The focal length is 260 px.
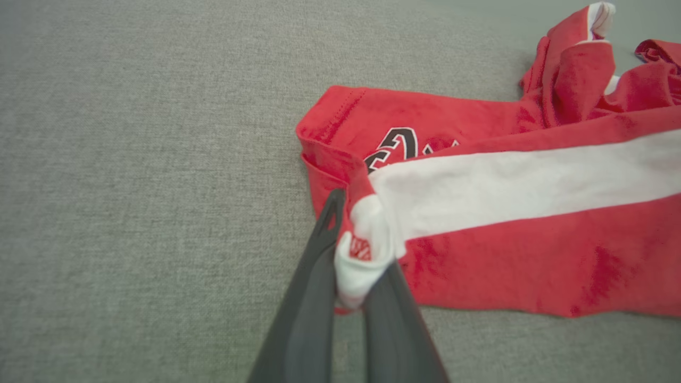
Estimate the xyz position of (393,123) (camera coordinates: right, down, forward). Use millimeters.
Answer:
(28, -31, 134)

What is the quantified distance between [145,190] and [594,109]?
235 millimetres

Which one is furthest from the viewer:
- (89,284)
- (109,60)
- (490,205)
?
(109,60)

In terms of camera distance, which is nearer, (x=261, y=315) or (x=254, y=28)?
(x=261, y=315)

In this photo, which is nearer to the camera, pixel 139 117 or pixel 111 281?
pixel 111 281

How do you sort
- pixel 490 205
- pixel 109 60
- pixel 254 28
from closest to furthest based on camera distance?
1. pixel 490 205
2. pixel 109 60
3. pixel 254 28

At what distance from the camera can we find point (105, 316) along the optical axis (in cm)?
8.7

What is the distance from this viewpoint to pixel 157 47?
0.534 feet

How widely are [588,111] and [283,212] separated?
0.173 meters

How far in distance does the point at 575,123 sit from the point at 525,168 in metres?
0.045

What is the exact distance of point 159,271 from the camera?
0.316ft

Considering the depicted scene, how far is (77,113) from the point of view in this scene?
126mm

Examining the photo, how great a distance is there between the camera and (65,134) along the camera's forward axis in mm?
119

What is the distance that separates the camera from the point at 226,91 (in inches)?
5.85

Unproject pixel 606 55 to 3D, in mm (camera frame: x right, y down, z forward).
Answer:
(152, -73, 139)

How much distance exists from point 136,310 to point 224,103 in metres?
0.104

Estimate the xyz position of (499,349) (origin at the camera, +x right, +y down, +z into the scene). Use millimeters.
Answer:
(65, 67, 103)

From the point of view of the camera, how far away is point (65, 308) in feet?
0.280

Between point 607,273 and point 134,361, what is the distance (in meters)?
0.194

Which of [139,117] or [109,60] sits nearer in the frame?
[139,117]

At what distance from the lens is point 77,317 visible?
85 mm

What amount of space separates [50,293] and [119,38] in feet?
0.527

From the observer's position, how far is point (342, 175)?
11.2cm
